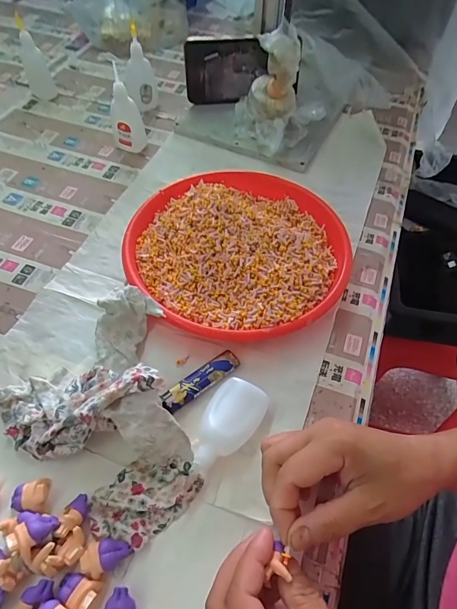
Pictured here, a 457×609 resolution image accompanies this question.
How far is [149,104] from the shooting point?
2.035 ft

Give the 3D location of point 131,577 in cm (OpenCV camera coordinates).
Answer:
(-6.8, 19.3, 25.0)

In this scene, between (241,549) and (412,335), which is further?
(412,335)

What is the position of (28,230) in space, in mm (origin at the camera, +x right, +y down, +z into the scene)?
(-233, -83, 461)

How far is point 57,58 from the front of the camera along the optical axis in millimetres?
707

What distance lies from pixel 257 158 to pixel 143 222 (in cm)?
20.8

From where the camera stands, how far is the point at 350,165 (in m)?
0.541

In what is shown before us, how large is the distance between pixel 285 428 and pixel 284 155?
0.376 meters

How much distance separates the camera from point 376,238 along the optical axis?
0.467m

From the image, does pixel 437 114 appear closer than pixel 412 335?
No

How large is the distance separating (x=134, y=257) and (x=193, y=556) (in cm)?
28.4

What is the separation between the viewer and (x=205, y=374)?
13.40 inches

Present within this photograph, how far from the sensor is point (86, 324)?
382mm

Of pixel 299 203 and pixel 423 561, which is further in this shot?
pixel 299 203

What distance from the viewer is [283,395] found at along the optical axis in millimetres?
341

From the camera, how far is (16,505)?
26.8 centimetres

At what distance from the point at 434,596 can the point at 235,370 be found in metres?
0.265

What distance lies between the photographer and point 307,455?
240 millimetres

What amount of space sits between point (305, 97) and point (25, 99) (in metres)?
0.429

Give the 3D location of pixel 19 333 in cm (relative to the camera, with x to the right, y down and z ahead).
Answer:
(-20.1, 3.0, 36.8)

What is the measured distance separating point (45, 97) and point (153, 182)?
0.263m

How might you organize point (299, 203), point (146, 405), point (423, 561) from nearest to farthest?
1. point (146, 405)
2. point (423, 561)
3. point (299, 203)

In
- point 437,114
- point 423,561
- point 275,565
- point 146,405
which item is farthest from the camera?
point 437,114
